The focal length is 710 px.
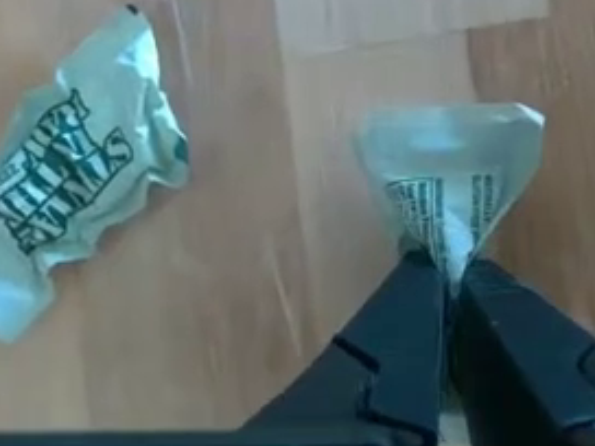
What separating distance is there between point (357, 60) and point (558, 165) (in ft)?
0.12

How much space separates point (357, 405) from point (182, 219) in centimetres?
6.8

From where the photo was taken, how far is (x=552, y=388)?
0.214 ft

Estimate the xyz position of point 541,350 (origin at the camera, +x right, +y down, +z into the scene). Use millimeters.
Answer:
(25, 13, 72)

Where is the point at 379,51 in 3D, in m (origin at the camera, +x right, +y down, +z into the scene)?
(0.013, -0.027, 0.111)

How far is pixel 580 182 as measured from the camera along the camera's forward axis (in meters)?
0.10

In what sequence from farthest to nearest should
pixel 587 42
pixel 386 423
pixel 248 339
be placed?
pixel 248 339, pixel 587 42, pixel 386 423

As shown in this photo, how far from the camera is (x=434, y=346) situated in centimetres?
7.5

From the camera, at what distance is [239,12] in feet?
0.39

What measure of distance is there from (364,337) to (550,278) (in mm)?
42

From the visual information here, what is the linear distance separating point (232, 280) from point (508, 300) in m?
0.05

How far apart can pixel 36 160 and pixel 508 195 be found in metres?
0.08

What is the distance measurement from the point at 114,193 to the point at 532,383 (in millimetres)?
77

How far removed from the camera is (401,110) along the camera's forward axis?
4.33 inches

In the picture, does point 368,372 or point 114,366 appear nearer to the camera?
point 368,372

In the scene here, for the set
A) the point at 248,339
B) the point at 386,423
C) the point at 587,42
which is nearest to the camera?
the point at 386,423

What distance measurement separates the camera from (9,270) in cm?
12.8

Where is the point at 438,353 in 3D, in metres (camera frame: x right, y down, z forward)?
(0.015, 0.013, 0.073)

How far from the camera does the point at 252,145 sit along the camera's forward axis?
0.12m

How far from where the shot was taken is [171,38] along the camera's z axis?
0.400 ft

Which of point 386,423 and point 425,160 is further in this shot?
point 425,160

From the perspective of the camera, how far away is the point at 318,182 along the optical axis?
4.55 inches
